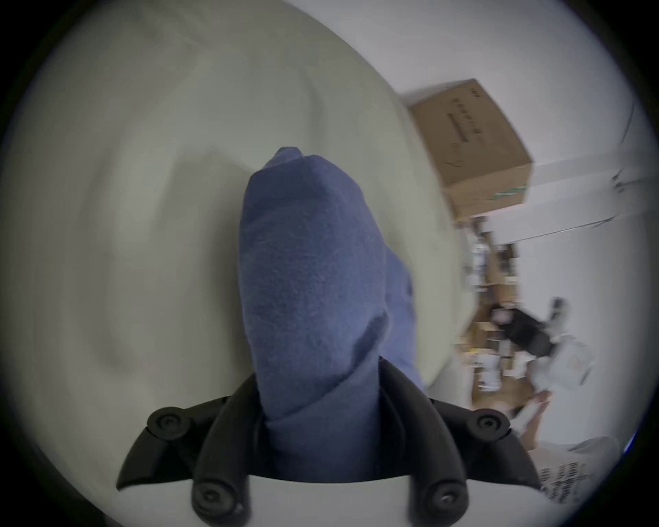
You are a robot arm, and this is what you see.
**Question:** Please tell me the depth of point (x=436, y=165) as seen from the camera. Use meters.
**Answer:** 0.798 meters

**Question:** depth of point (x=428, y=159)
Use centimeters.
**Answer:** 64.4 centimeters

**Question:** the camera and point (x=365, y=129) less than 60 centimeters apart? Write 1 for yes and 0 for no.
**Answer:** 1

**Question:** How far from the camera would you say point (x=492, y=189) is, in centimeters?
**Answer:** 72.0 centimeters

